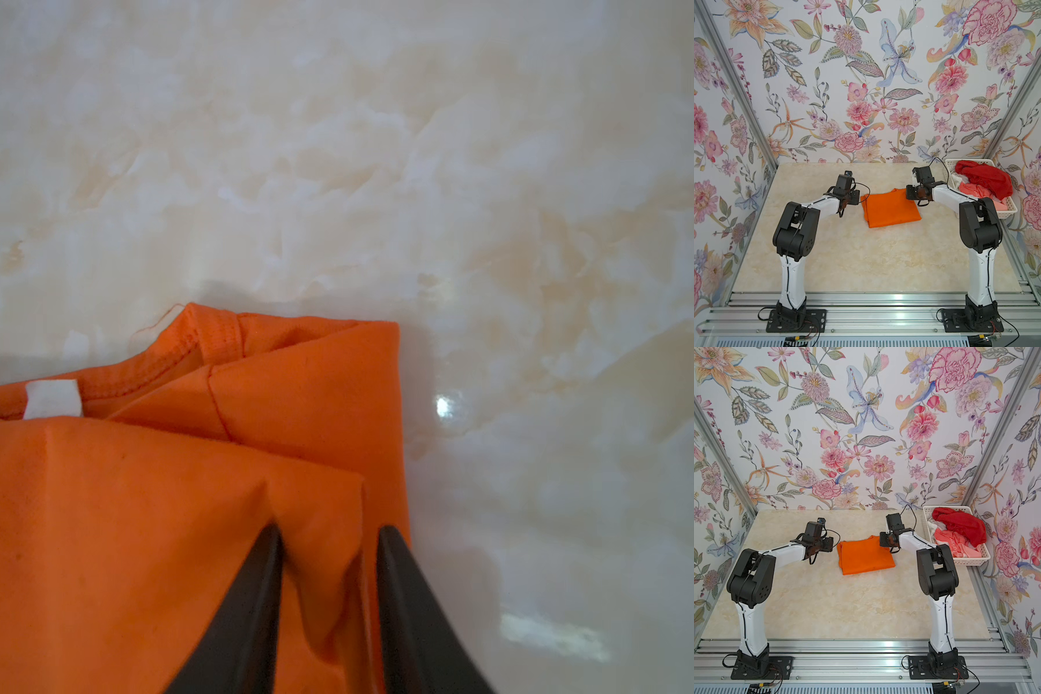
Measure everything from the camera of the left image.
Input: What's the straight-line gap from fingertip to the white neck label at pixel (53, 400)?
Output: About 0.115 m.
